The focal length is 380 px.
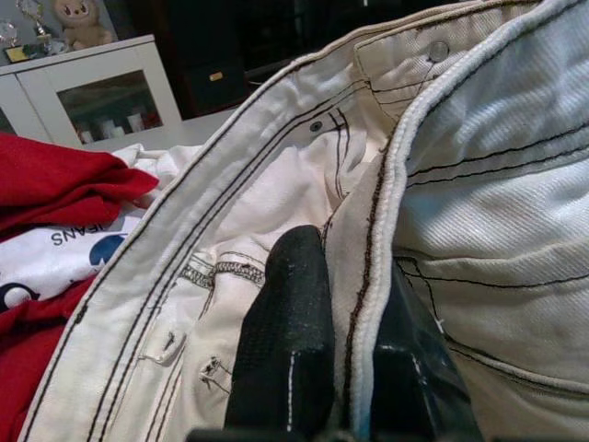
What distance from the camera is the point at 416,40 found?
16.5cm

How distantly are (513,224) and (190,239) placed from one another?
0.523 ft

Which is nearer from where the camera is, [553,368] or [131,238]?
[553,368]

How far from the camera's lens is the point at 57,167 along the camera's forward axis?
0.792ft

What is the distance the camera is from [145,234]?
0.608ft

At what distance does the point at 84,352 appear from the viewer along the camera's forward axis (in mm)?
173

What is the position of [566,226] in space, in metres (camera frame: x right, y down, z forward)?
(0.054, -0.001, 0.074)

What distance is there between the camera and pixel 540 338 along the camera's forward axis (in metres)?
0.080

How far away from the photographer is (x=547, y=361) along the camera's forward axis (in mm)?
82

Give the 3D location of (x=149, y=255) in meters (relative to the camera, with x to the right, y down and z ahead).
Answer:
(-0.075, 0.013, 0.191)

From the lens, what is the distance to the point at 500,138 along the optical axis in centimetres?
7.2

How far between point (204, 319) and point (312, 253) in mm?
105

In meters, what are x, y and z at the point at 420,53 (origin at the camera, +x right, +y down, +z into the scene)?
(0.057, -0.080, 0.168)

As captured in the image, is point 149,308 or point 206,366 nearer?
point 206,366

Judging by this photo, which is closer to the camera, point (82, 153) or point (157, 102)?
point (82, 153)

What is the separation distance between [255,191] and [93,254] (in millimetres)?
120

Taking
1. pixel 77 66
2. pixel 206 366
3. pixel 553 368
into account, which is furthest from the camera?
pixel 77 66

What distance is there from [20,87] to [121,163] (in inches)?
34.57

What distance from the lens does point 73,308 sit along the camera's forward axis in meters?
0.221

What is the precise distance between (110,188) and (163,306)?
0.106m

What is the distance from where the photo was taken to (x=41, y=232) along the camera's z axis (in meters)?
0.240

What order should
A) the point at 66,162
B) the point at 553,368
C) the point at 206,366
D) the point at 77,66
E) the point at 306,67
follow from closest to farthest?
the point at 553,368, the point at 206,366, the point at 306,67, the point at 66,162, the point at 77,66

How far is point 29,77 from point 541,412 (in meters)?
1.149
